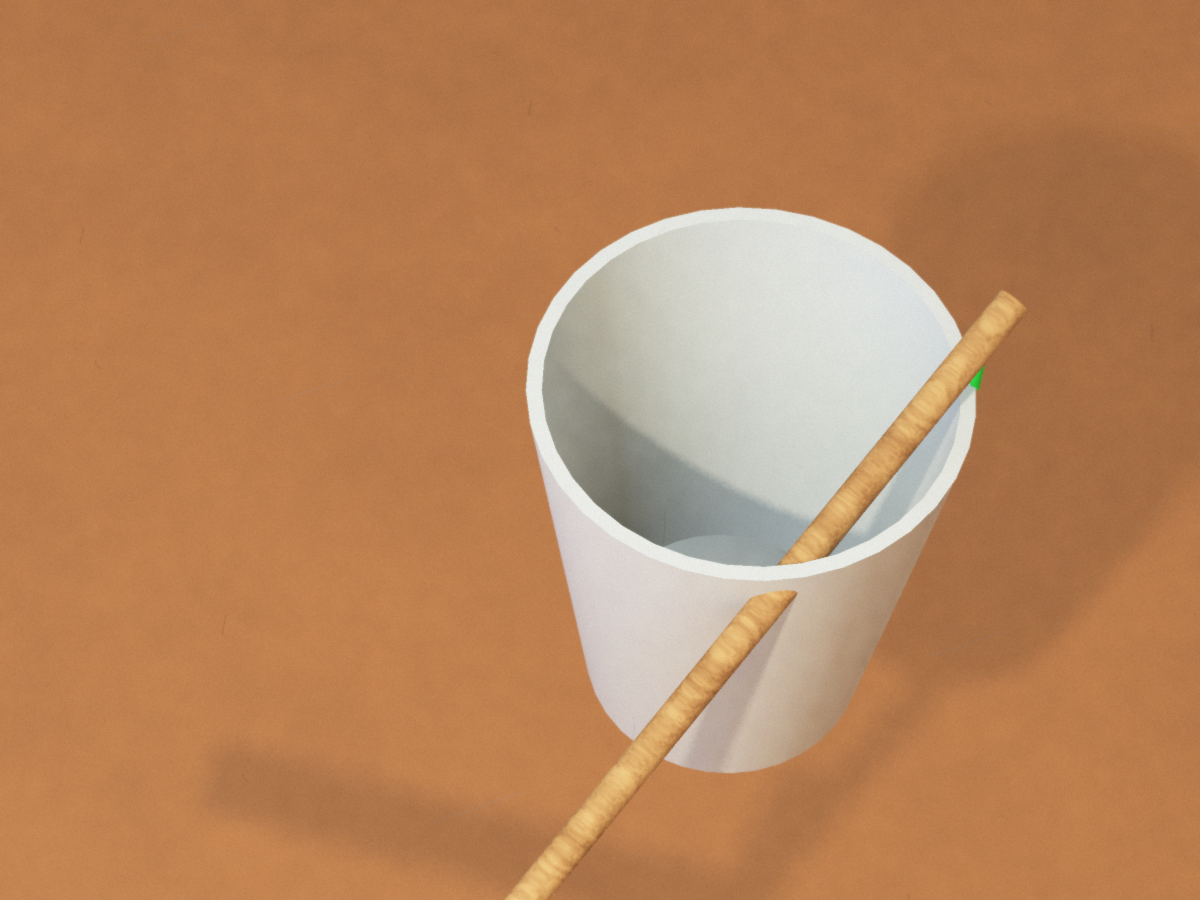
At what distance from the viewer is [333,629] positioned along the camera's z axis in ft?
3.43

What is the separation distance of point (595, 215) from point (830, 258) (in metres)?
0.53

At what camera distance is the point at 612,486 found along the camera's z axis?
26.01 inches

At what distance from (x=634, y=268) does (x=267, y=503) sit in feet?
1.56

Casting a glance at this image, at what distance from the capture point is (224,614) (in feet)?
3.44

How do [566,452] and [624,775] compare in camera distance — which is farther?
[566,452]

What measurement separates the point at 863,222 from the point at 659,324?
1.709 feet

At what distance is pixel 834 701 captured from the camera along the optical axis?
649 mm

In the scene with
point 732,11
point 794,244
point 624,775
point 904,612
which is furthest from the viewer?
point 732,11

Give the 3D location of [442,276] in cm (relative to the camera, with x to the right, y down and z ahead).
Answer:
(-5.8, -6.3, 112.7)

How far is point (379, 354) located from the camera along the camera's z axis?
1108 millimetres

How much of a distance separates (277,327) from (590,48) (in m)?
0.17

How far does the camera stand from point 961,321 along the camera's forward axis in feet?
3.68

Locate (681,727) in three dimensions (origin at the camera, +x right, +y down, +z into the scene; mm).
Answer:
(15, 52, 575)

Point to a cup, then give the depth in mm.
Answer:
(730,461), 674 mm

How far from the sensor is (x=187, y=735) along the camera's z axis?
3.356 ft

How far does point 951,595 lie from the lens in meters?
1.06
